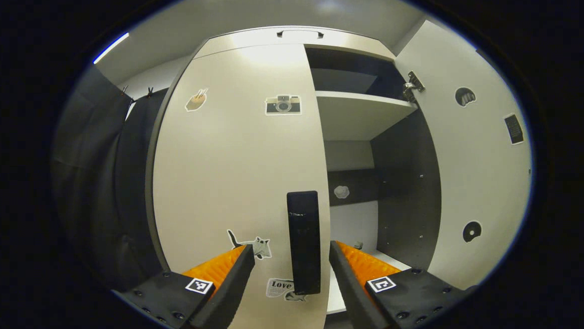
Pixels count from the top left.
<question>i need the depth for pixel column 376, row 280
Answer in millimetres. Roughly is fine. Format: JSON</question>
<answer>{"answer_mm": 63}</answer>
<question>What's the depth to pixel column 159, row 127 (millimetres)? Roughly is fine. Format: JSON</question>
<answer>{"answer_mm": 199}</answer>
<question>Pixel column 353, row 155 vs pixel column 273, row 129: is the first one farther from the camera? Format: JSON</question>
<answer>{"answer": true}</answer>
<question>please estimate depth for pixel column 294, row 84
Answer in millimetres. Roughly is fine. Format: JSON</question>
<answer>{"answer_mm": 220}</answer>
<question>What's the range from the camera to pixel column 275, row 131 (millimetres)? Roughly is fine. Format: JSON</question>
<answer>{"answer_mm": 200}</answer>
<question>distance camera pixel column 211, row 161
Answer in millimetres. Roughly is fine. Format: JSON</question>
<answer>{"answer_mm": 190}</answer>
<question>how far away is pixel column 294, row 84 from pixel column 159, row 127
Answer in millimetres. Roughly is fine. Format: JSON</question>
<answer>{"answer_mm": 241}</answer>
